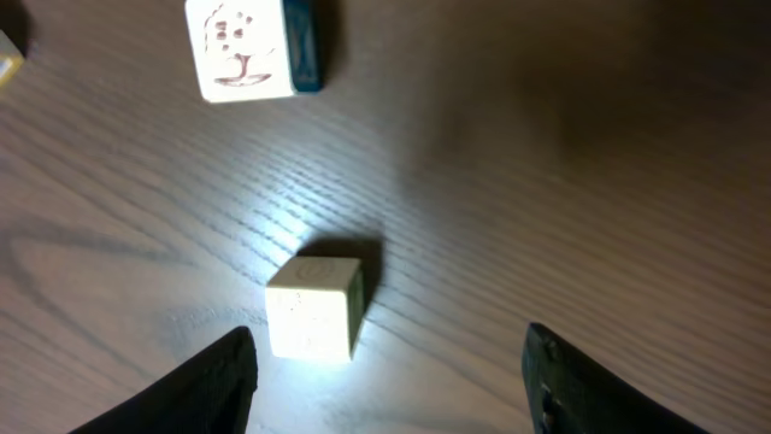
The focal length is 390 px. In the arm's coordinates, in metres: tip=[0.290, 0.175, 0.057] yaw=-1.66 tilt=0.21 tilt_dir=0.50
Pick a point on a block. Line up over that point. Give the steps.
Block: at (315, 291)
Where the gripper would land: (403, 258)
Error right in the picture: about -0.029 m
Error up in the picture: about -0.003 m
Picture right, in the arm's axes = (cos(yaw), sin(yaw)) = (cos(-1.66), sin(-1.66)) = (-0.089, -0.996)
Picture up, in the arm's axes = (-sin(yaw), cos(yaw)) = (0.996, -0.089)
Move = error right * picture right + error up * picture up = -0.029 * (-0.089, -0.996) + (-0.003) * (0.996, -0.089) = (0.000, 0.029) m
Target = tip + move = (0.290, 0.175) + (0.000, 0.029) = (0.290, 0.204) m
Length of the move = sqrt(0.000^2 + 0.029^2) = 0.029 m
Already lined up (within 0.02 m)? 0.029 >= 0.02, so no
